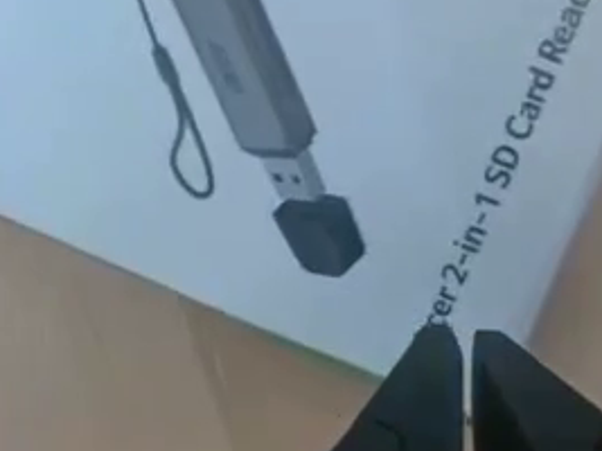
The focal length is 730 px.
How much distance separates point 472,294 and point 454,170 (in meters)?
0.023

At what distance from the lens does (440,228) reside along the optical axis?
0.128m

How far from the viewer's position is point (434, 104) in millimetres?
125

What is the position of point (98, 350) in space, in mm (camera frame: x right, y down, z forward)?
(-40, 25, 154)

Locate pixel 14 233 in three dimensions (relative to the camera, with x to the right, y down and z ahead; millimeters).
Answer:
(-56, 2, 154)

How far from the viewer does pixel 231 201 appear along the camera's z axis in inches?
5.26

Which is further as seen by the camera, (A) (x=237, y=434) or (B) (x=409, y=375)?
(A) (x=237, y=434)

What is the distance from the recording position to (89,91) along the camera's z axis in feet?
0.448

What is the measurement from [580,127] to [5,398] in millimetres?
126

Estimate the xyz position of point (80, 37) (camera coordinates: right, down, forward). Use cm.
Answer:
(-3.8, -3.3, 13.6)

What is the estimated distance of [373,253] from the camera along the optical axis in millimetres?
130

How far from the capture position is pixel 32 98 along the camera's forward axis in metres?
0.139

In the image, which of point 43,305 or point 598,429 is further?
point 43,305

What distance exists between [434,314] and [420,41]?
0.048 meters

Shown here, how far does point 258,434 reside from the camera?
15.0 centimetres

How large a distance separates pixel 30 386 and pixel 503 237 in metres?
0.101

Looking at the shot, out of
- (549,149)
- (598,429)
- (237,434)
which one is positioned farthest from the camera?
(237,434)

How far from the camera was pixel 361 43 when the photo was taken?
12.6 cm

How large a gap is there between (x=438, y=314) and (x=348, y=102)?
0.041 metres

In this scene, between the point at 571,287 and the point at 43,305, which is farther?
the point at 43,305

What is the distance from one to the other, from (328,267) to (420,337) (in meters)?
0.040

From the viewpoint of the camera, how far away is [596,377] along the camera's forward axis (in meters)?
0.136

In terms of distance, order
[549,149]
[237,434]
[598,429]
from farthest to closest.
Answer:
[237,434]
[549,149]
[598,429]
